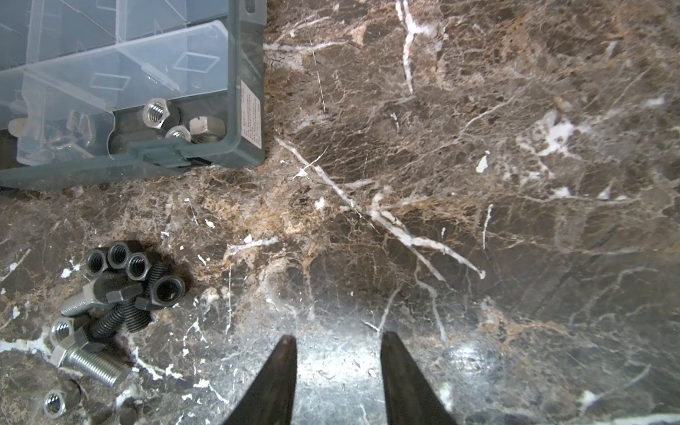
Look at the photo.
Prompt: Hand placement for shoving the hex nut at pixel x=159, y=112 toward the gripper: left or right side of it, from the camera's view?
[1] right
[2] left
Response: 2

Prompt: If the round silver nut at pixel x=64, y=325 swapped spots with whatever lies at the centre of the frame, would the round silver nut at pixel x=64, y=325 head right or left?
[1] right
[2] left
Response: 1

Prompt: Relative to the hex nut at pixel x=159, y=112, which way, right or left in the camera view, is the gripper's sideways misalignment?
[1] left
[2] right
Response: 2

